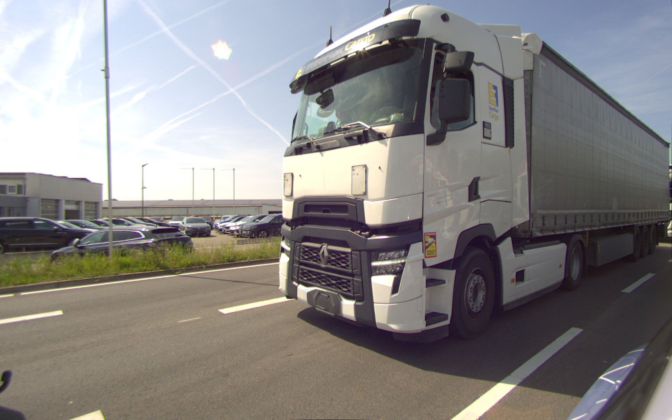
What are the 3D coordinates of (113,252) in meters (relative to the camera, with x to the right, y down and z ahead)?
(-4.90, 1.02, 7.83)

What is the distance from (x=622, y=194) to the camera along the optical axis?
841 cm

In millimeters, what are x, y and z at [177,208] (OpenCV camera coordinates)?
(-32671, 501, 73835)

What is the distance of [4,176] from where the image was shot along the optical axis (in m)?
42.6

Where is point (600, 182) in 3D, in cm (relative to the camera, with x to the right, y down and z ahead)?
(549, -45, 708)

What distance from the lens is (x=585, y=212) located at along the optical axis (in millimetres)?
6662

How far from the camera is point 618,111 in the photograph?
8.11 metres

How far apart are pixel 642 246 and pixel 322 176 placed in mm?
11147

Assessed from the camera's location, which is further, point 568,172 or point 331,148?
point 568,172

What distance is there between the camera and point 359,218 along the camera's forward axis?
12.1ft

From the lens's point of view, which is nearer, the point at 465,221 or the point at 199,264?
the point at 465,221

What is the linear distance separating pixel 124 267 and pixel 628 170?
39.9 ft

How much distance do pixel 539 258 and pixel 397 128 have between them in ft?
11.1

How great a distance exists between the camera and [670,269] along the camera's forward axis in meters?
8.69

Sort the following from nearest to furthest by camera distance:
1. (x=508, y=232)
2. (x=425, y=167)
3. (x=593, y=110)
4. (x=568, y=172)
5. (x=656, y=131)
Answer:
(x=425, y=167), (x=508, y=232), (x=568, y=172), (x=593, y=110), (x=656, y=131)

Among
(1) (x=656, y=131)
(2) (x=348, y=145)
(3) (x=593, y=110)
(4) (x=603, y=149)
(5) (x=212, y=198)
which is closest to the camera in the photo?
(2) (x=348, y=145)

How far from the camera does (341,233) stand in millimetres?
3908

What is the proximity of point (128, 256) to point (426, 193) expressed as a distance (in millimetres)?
7319

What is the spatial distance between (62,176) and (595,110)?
5975 centimetres

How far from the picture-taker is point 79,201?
50.3 m

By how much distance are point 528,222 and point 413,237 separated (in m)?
2.69

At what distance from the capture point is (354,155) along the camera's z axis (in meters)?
3.77

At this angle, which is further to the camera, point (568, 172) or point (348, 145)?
point (568, 172)
